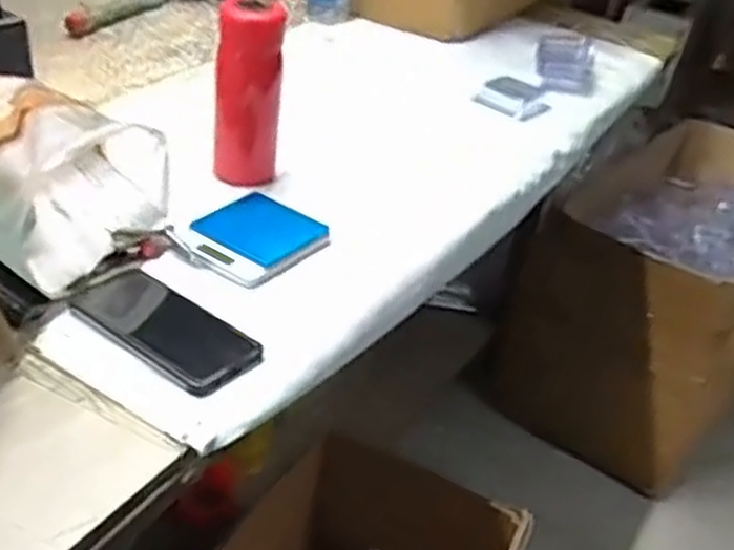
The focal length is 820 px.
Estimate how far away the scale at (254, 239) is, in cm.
79.9
